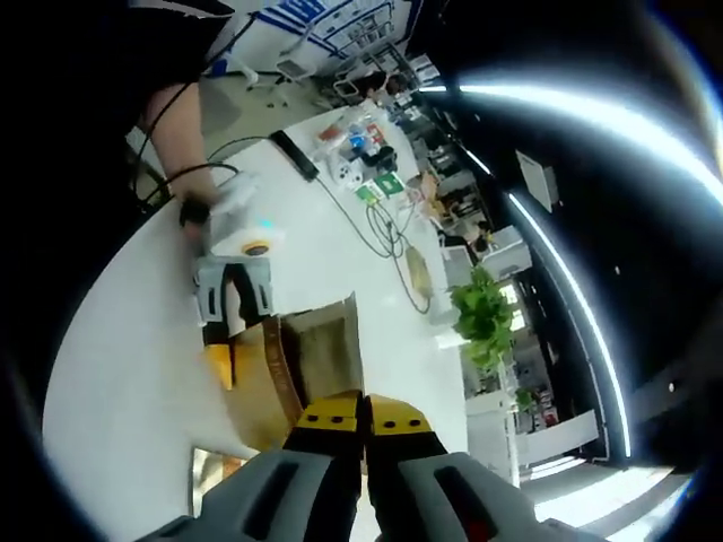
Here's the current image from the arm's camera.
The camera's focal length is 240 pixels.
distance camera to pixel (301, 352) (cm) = 14.5
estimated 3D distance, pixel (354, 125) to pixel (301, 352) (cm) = 70.4
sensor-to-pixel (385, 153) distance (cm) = 98.0
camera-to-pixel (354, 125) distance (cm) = 62.4
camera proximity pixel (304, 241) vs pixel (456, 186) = pixel (304, 241)
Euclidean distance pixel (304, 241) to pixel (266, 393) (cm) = 33.6
